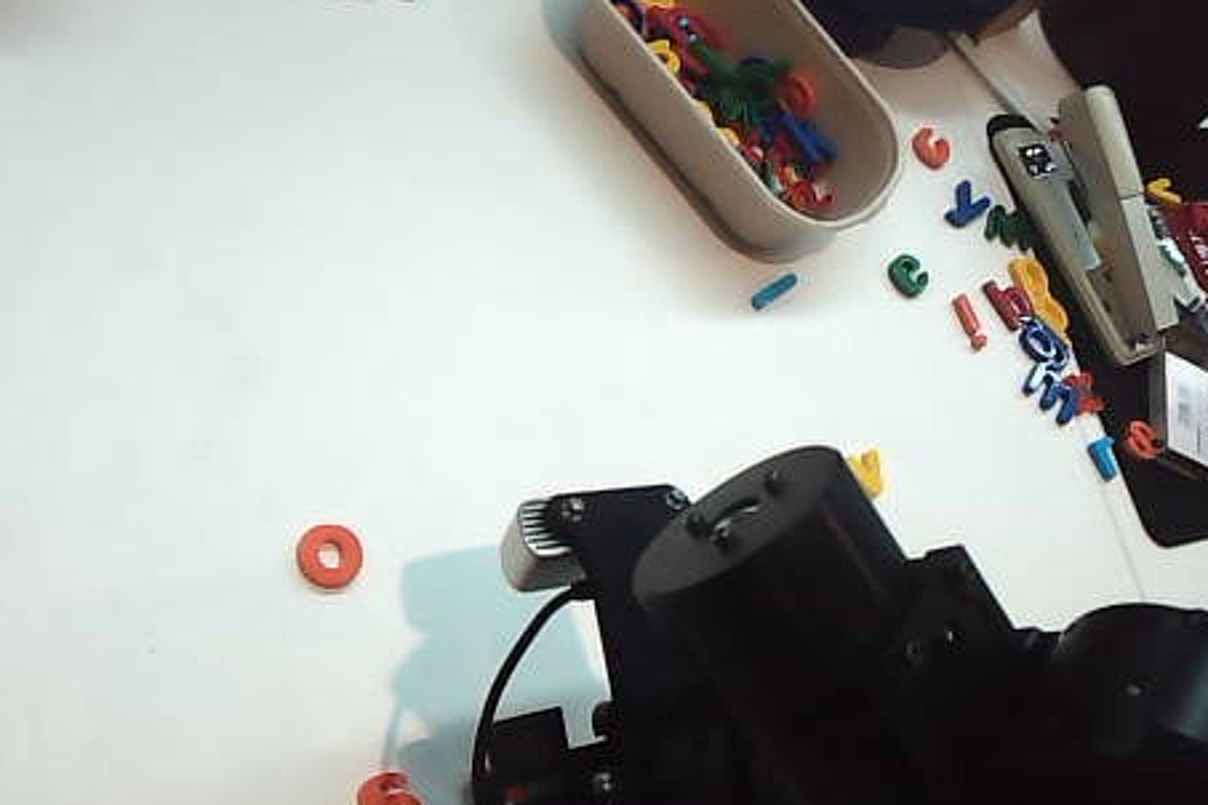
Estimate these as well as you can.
The estimate for the length of the stapler at pixel [1078, 187] is 138 millimetres.
Looking through the camera, the stapler at pixel [1078, 187] is about 734 millimetres away.
